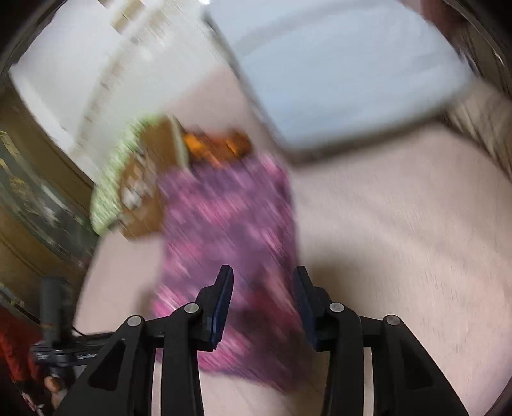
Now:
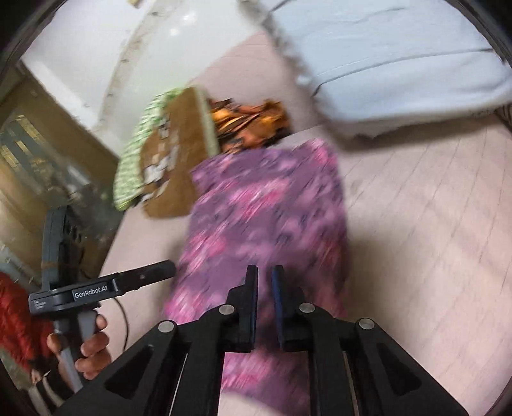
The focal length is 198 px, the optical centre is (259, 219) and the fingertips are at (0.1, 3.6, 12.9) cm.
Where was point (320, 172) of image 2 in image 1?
[272, 183]
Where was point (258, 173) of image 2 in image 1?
[218, 186]
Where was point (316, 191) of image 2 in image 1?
[270, 200]
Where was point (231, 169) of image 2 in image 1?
[195, 183]
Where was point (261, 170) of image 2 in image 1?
[221, 183]
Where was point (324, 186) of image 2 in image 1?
[276, 195]
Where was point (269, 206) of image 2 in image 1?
[230, 215]
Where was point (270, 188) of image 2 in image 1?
[230, 199]
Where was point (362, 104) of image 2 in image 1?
[300, 126]
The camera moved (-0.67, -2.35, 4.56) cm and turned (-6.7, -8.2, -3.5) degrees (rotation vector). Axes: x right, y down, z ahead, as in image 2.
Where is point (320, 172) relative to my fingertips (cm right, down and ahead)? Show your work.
Match in image 1: (272, 183)
Lens distortion: too large to triangulate
Estimated depth ≈ 18.3 cm
Right of the camera ≈ 5.9 cm
Down from the camera ≈ -4.6 cm
From the fingertips = (right, down, depth) - fingertips = (5.9, -4.6, 18.3) - (0.1, 3.6, 12.9) = (5.8, -8.2, 5.4) cm
Would closing now pinch that exact spot? no
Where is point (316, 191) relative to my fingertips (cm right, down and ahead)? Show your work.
Match in image 1: (270, 200)
Lens distortion: too large to triangulate
Estimated depth ≈ 17.0 cm
Right of the camera ≈ 5.1 cm
Down from the camera ≈ -2.5 cm
From the fingertips = (right, down, depth) - fingertips = (5.1, -2.5, 17.0) - (0.1, 3.6, 12.9) = (5.0, -6.1, 4.1) cm
Would closing now pinch that exact spot? no
